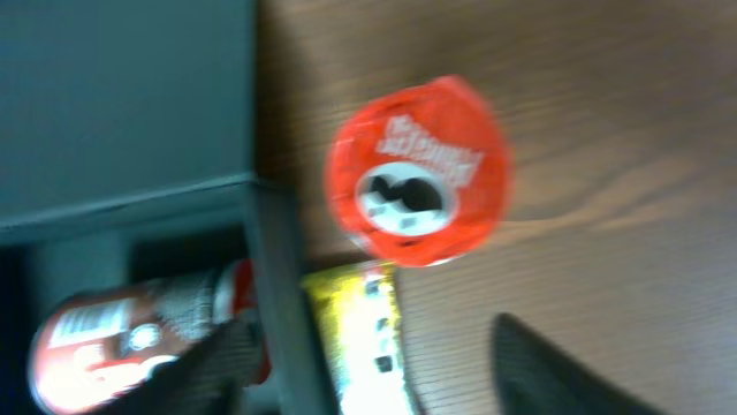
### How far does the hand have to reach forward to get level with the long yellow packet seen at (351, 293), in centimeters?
11

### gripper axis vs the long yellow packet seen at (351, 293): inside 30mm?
nope

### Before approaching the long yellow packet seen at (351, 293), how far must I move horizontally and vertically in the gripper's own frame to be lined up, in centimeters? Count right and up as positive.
-1, -7

